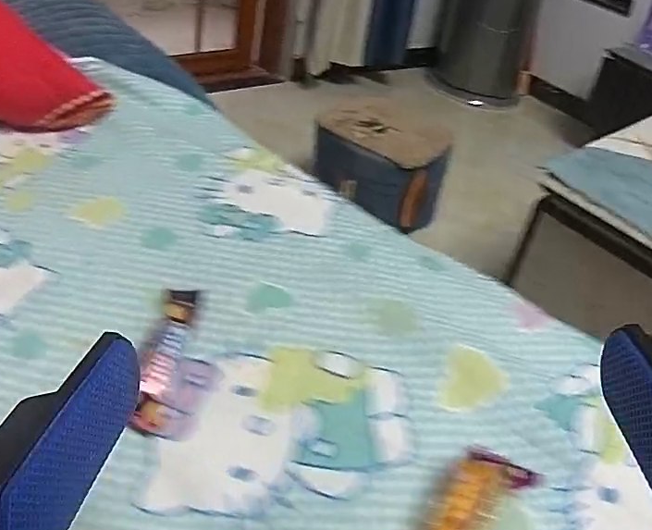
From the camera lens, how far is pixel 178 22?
1875 mm

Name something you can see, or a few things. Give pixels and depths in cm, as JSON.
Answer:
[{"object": "low table", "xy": [642, 162], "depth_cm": 93.3}]

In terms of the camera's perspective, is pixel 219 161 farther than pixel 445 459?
Yes

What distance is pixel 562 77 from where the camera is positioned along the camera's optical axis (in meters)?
2.294

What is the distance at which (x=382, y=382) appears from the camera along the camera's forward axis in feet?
0.900

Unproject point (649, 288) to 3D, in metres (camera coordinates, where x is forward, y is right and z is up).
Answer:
(0.746, 0.474, -0.047)

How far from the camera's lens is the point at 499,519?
21.7 cm

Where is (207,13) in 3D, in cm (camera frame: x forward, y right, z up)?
(193.0, -45.1, 91.6)

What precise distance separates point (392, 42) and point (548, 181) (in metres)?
1.476

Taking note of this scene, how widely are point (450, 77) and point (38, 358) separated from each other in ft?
7.580

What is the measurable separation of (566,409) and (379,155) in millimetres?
1013

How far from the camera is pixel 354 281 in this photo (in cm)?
32.9

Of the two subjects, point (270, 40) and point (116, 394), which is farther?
point (270, 40)

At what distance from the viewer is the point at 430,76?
2.384 m

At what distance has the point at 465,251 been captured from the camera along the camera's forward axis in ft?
4.581

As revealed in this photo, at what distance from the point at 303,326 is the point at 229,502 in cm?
11.0

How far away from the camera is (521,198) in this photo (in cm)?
166.6

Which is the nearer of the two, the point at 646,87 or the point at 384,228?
the point at 384,228
